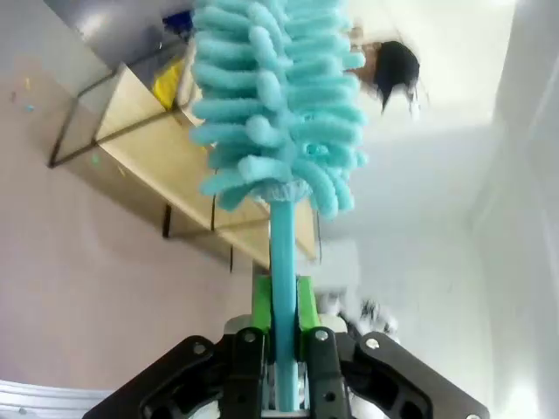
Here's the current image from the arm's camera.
Query: the camera and the point at (472, 318) more than 1.8 metres apart? Write 1 for yes and 0 for no.
Result: 1
Query: If I'm looking through this camera, how far away is the point at (498, 142)? Tell me briefly.
Result: I'd estimate 2.17 metres.
Query: Say the depth of the shelves at (157, 147). Tell me briefly.
Result: Roughly 0.63 metres.
Query: Find the distance between the point at (465, 285) and the fluffy turquoise duster at (274, 105). Tell me briefly.
Result: Just about 3.72 metres.
Query: How far away from the viewer does the fluffy turquoise duster at (274, 105) sit? Tell me briefly.
Result: Around 0.10 metres.
